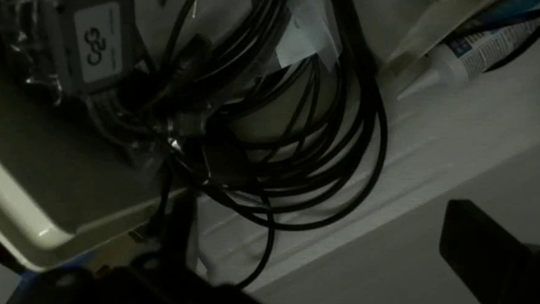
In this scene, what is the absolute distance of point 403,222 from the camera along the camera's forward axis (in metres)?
0.429

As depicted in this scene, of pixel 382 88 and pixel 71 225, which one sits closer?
pixel 71 225

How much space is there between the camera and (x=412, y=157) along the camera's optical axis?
0.410m

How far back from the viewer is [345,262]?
0.442 metres

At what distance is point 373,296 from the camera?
45.4 centimetres

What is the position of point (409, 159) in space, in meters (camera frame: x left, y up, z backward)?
(-0.125, -0.007, -0.411)

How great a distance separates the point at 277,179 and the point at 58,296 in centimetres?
32.4

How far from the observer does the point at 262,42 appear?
1.023 ft

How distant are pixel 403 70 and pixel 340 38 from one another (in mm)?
59

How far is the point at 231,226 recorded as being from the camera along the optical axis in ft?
1.402

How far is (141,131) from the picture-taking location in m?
0.271

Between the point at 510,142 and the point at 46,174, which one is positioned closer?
the point at 46,174

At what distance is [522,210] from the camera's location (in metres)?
0.425

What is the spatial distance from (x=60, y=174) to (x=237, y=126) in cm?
20.1

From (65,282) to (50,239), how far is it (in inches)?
4.11

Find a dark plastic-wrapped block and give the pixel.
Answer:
(59,42)

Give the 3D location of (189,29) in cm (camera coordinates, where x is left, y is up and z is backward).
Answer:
(6.0, 9.1, -33.6)

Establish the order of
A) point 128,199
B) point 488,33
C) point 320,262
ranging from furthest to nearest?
point 320,262, point 488,33, point 128,199
